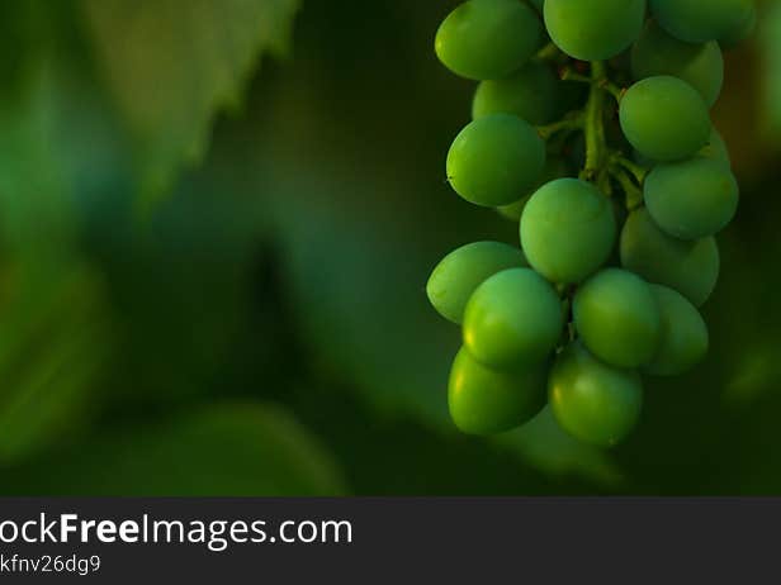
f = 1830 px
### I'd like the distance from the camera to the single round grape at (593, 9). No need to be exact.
0.24 m.

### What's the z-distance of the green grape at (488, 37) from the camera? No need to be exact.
0.25 m.

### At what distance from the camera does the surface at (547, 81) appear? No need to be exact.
0.26 m.

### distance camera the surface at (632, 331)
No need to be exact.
0.24 m.

